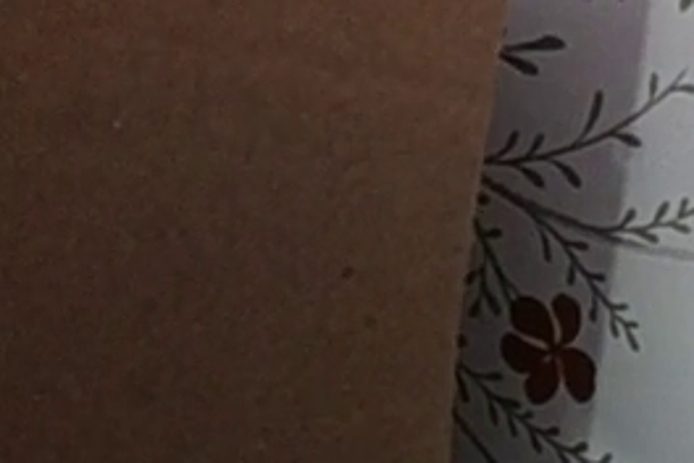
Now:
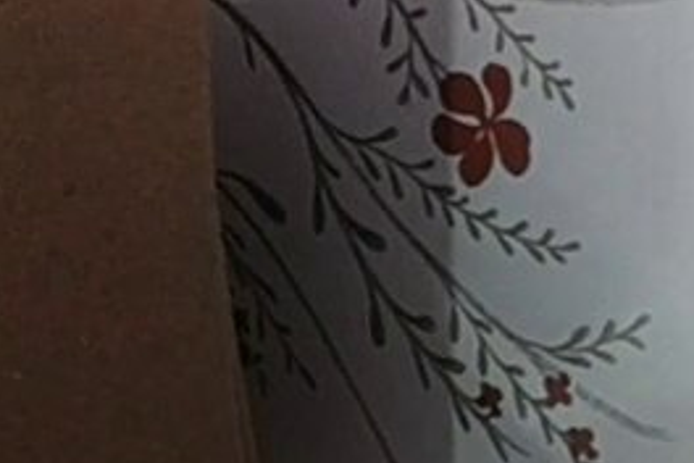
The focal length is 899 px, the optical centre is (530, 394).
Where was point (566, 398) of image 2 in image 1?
out of view
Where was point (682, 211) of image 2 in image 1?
out of view
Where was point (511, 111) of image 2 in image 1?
[578, 342]
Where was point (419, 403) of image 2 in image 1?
out of view
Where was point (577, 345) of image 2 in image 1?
out of view
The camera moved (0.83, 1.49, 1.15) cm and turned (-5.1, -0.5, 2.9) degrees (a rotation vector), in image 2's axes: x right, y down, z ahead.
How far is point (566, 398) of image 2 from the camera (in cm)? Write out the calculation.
Match in image 1: out of view, so can't triangulate
Estimated depth ≈ 10.0 cm
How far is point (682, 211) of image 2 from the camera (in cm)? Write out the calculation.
Match in image 1: out of view, so can't triangulate
Estimated depth ≈ 8.6 cm
